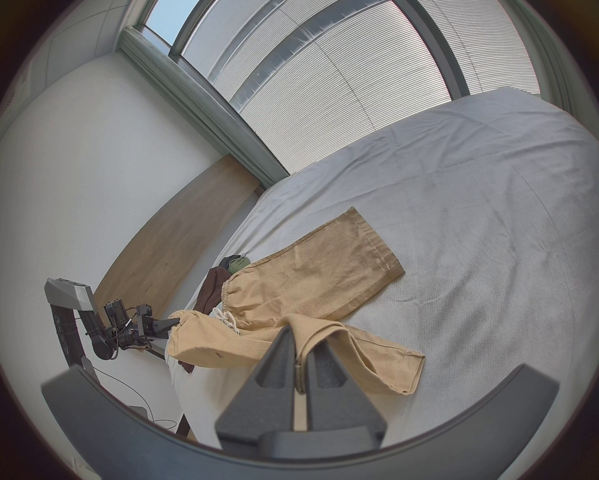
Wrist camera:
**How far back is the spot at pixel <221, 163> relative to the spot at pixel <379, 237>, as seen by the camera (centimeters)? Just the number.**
87.4

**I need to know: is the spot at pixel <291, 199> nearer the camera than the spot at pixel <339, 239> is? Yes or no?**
no

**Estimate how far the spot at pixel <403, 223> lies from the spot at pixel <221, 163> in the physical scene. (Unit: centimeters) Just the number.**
135.8

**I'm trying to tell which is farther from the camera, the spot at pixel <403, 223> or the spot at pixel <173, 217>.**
spot at pixel <173, 217>

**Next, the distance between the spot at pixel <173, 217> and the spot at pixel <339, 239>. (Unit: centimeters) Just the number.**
102.3

